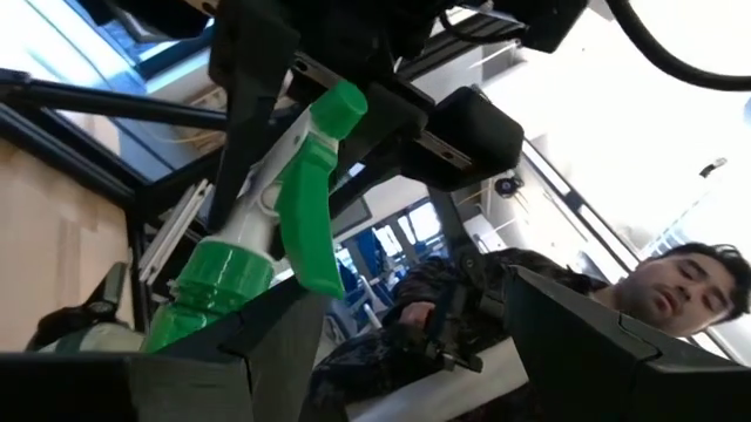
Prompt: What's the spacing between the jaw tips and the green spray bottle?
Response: 0.068 m

